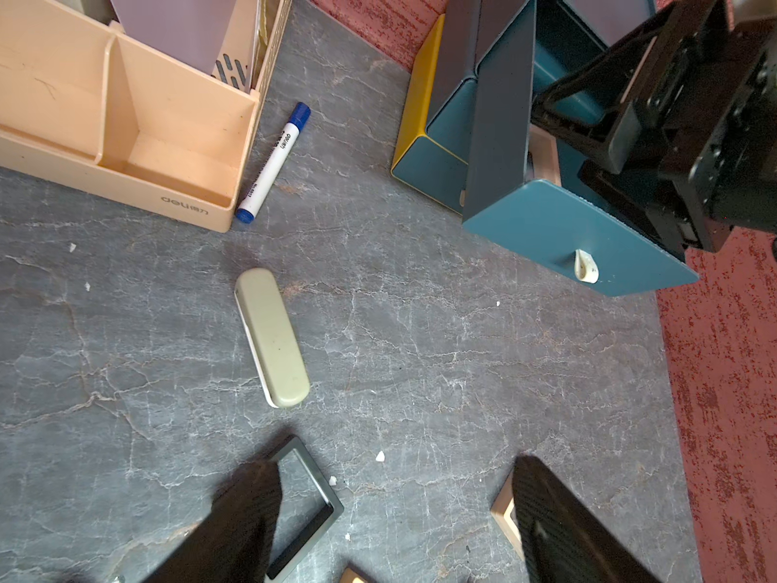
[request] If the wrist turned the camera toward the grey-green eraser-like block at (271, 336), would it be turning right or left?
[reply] Left
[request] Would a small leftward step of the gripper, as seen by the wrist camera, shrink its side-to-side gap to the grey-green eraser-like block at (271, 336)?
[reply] Yes
